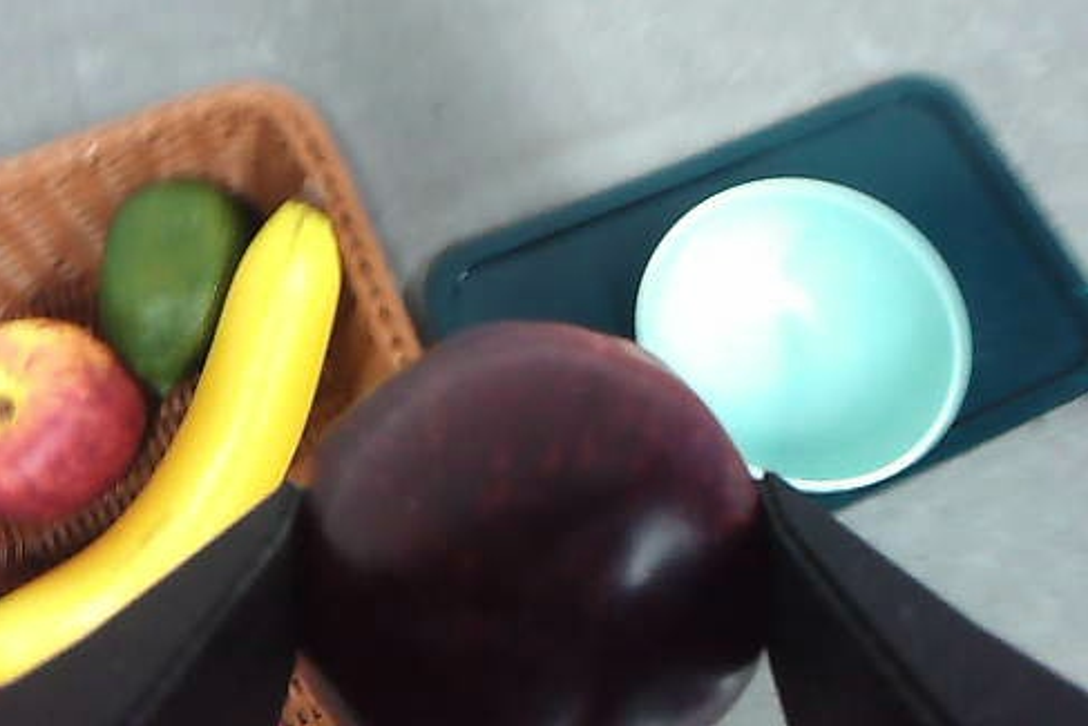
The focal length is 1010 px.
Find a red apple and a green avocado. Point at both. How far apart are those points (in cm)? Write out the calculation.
Red apple: pixel (30, 418), depth ≈ 34.3 cm
Green avocado: pixel (166, 275), depth ≈ 37.5 cm
Gap across the image ≈ 5.9 cm
Depth gap = 37.5 − 34.3 = 3.2 cm
Distance = √(gap across the image² + depth gap²) = √(5.9² + 3.2²) = 6.7 cm
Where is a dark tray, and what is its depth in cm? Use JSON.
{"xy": [1010, 253], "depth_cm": 45.2}
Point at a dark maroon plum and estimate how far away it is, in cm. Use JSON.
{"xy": [530, 566], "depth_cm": 9.6}
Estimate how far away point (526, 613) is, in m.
0.10
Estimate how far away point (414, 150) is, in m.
0.47
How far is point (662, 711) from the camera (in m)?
0.10
